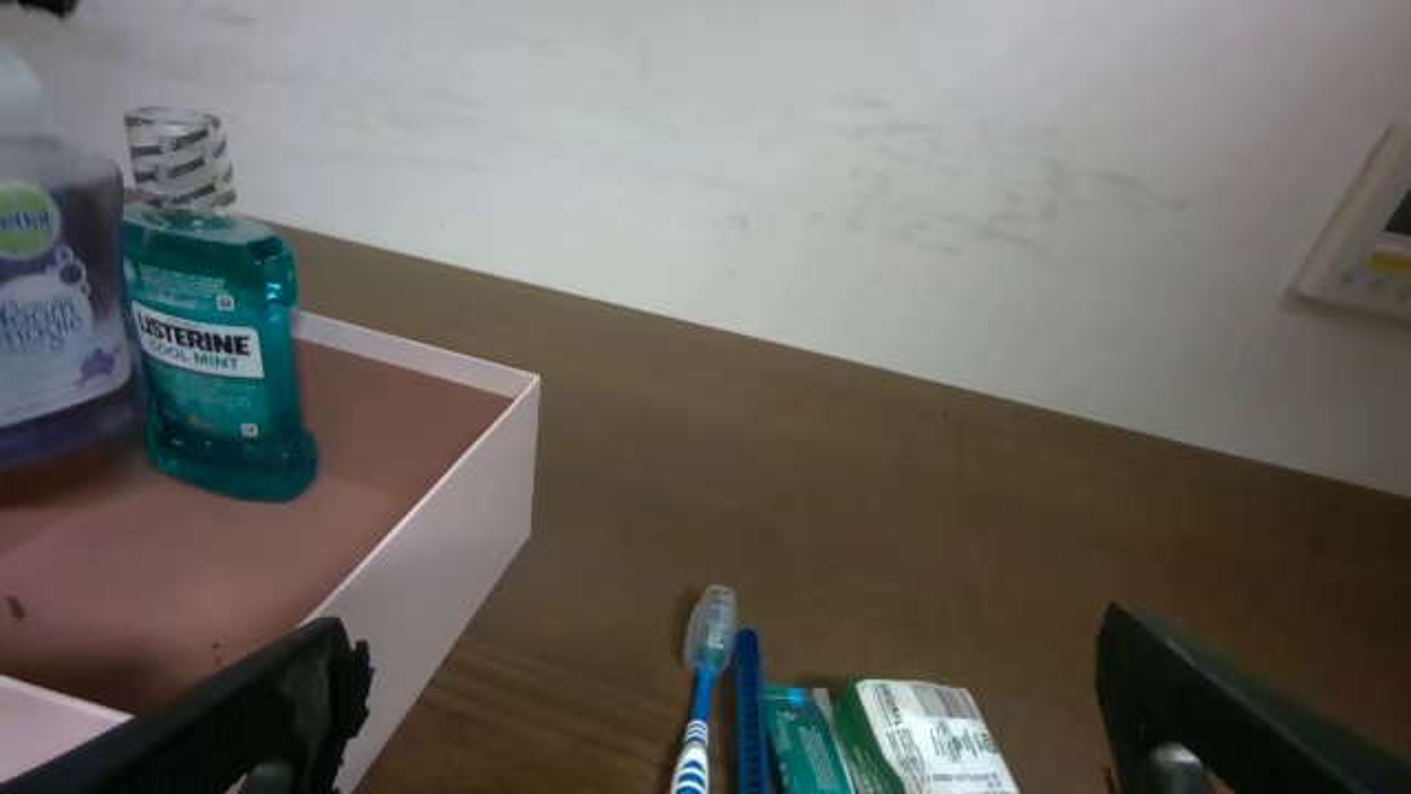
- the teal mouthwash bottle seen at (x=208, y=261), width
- That'd be about 6.8 centimeters.
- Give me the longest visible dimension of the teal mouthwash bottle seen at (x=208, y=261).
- Best guess, 17.4 centimeters.
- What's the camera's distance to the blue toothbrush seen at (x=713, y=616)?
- Somewhere near 31.1 centimeters.
